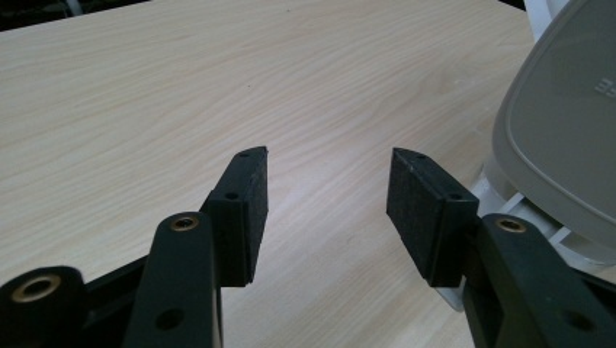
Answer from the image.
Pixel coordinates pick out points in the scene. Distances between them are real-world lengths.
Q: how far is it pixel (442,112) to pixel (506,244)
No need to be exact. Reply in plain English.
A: The distance is about 27 cm.
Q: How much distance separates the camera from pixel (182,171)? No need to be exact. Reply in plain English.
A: Its depth is about 24 cm.
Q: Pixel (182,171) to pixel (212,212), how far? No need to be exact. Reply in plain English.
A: Close to 18 cm.
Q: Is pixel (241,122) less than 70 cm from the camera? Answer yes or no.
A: yes
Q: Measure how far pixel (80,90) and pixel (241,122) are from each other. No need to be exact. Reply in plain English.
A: Around 16 cm.
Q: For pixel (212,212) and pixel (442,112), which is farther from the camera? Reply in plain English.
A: Pixel (442,112) is further away.
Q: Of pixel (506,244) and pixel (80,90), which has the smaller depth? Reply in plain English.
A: Looks like pixel (506,244).
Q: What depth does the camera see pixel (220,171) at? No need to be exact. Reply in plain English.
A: Close to 24 cm.
